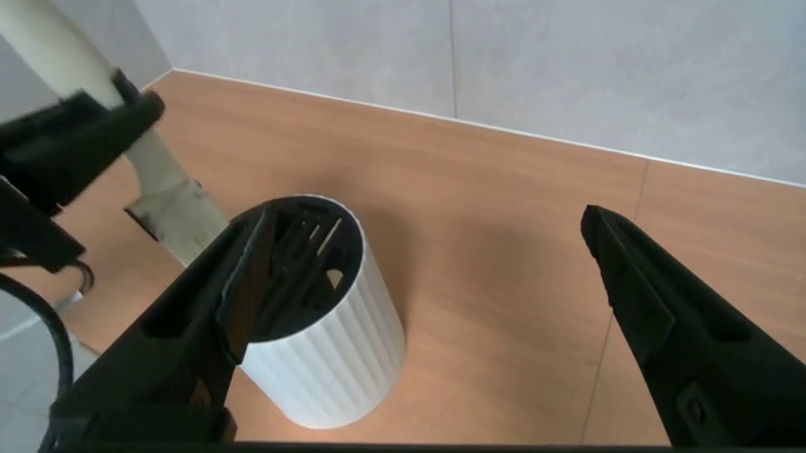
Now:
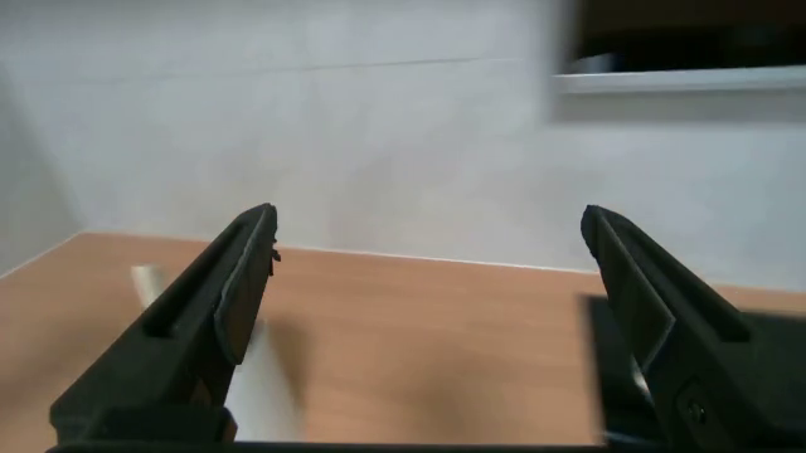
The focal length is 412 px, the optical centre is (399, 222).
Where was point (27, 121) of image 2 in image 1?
out of view
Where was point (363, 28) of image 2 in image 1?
out of view
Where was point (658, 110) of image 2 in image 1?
out of view
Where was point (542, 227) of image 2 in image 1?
[779, 123]
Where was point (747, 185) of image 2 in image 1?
out of view
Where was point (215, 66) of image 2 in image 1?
out of view
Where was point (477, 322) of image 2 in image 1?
hidden
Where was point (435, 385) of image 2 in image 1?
[578, 331]
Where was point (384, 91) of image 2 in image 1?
out of view
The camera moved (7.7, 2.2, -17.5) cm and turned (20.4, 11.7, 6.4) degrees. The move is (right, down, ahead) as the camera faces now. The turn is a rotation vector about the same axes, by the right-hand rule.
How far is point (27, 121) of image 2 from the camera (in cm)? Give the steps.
Same point in image 1: out of view, so can't triangulate
Depth ≈ 97.9 cm
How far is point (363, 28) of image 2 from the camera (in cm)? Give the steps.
Same point in image 1: out of view, so can't triangulate
Depth ≈ 67.7 cm
